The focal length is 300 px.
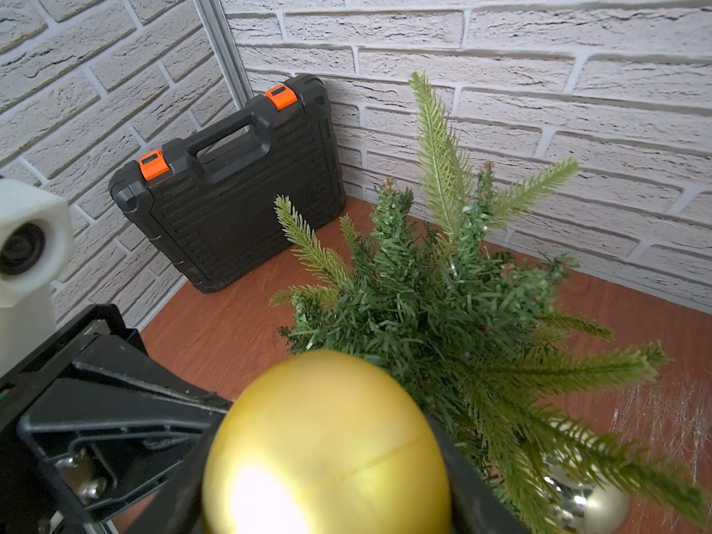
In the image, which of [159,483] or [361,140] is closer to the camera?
[159,483]

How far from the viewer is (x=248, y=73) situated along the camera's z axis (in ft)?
2.114

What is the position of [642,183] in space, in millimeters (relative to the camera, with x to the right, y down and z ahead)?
(374, -103, 435)

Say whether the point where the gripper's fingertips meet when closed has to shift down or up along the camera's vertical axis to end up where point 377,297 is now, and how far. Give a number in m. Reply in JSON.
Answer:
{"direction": "up", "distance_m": 0.033}

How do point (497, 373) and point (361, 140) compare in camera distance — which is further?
point (361, 140)

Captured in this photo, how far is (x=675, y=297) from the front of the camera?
0.515 metres

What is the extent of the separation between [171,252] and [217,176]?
15.2 centimetres

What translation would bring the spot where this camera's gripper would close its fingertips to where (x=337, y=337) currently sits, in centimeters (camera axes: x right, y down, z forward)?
(-0.1, -1.5, 6.3)

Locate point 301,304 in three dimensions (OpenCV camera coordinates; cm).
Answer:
(-2.7, 1.7, 14.3)

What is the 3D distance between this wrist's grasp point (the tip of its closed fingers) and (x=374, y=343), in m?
0.062

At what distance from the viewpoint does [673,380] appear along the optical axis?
1.471ft

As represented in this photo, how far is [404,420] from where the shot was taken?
0.076 metres

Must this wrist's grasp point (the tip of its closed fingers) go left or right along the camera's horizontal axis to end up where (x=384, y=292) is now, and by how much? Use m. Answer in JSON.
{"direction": "right", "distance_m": 0.025}

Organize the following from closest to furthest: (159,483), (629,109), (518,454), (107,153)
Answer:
(159,483)
(518,454)
(629,109)
(107,153)

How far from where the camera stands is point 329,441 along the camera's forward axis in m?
0.067

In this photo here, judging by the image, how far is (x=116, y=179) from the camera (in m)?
0.412

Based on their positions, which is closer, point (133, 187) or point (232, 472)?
point (232, 472)

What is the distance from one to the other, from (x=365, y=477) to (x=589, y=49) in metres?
0.479

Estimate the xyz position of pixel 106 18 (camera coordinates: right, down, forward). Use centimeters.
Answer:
(-40.6, -37.6, 44.0)

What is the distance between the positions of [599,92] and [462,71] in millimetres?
163

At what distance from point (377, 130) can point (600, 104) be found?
32.3 centimetres

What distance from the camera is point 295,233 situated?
10.22 inches

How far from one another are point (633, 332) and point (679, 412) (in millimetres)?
100

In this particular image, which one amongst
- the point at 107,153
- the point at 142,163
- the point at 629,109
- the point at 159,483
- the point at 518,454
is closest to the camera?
the point at 159,483

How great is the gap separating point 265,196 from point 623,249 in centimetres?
59.0

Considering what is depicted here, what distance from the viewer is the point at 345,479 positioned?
64 millimetres

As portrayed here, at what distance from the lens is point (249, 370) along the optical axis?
51.1cm
